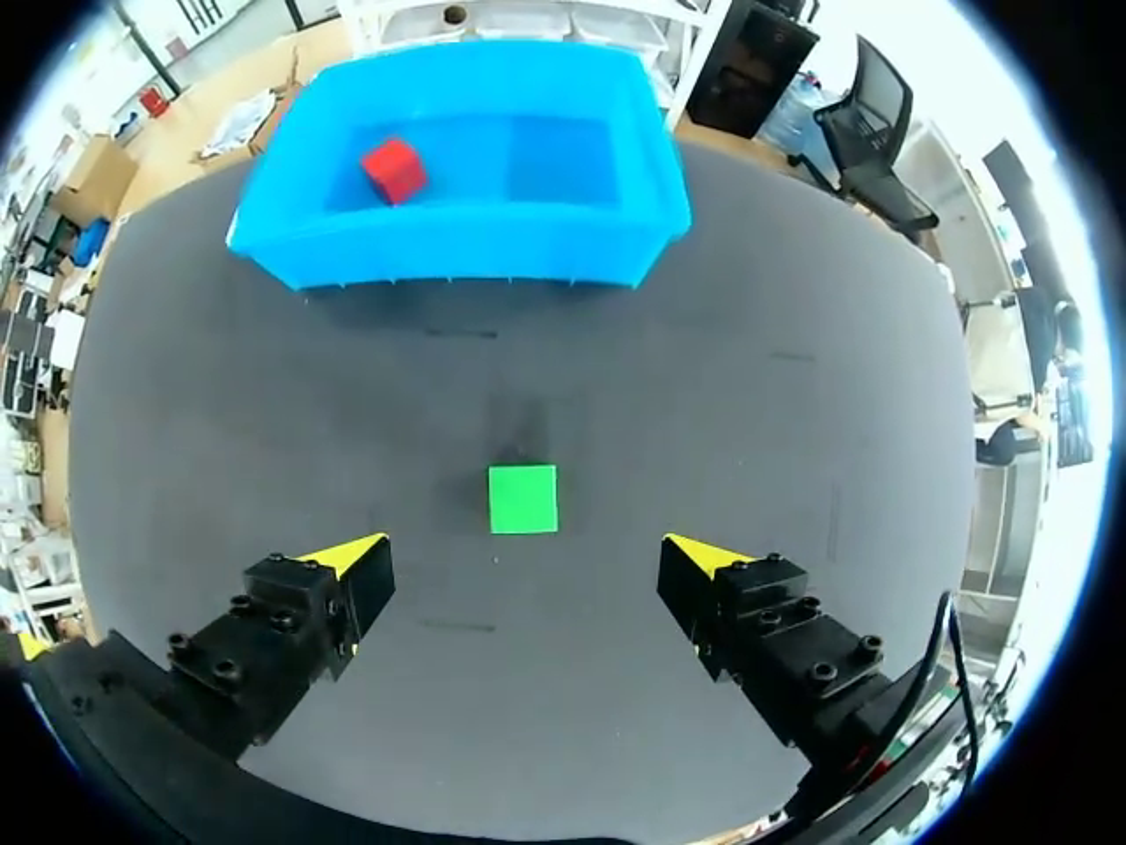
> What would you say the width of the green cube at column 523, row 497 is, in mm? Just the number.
29
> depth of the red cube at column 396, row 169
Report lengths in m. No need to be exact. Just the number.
0.17
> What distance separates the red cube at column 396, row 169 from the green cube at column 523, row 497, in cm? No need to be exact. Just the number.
19
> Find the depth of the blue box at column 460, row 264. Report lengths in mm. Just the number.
178
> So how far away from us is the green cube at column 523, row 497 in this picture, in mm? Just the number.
154
